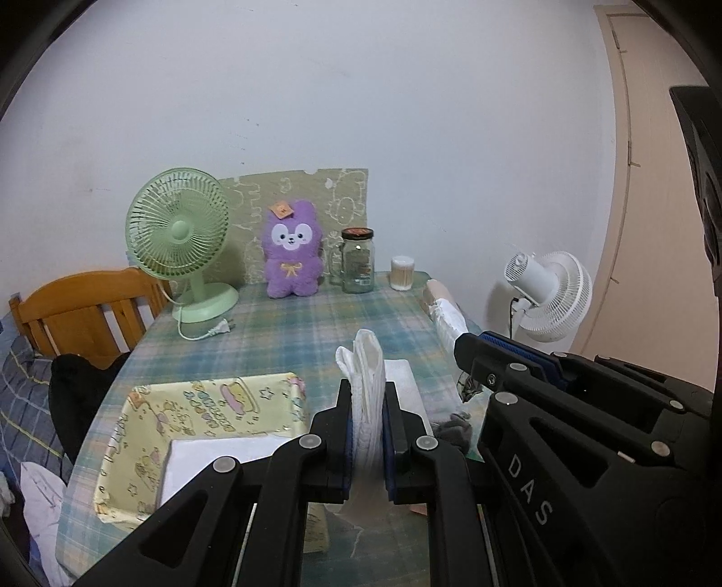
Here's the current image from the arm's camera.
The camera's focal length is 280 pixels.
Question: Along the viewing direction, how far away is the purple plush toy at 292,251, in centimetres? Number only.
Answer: 58.0

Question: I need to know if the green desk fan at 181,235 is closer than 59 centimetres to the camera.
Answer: yep

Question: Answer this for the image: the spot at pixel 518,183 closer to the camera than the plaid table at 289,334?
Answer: nope

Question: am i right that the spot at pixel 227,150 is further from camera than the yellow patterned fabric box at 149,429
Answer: yep

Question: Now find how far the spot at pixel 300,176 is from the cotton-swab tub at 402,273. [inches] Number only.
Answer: 13.3

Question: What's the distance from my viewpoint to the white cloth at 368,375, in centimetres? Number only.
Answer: 9.9

